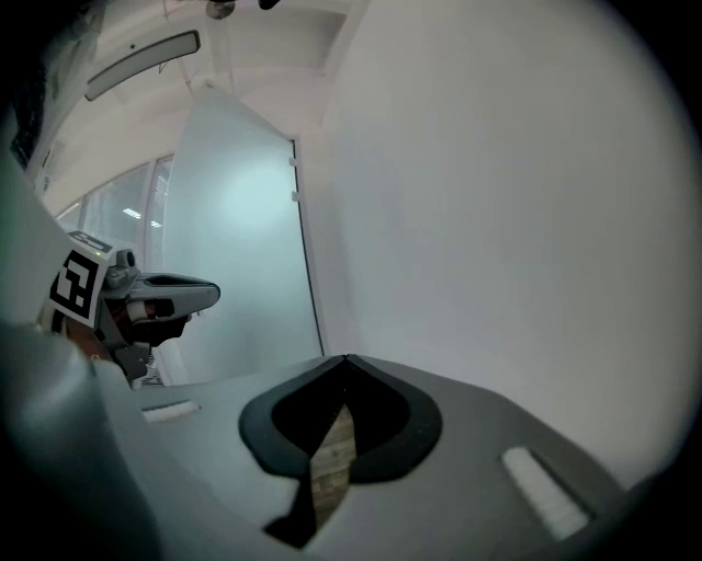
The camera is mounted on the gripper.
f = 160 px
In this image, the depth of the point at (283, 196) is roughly one thousand twenty-two millimetres.
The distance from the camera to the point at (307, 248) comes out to one thousand forty-six millimetres.
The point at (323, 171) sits one thousand seventy-nine millimetres from the camera.
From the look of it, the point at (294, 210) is one thousand forty-nine millimetres from the camera.
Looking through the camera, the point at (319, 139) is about one thousand eighty-three millimetres away.
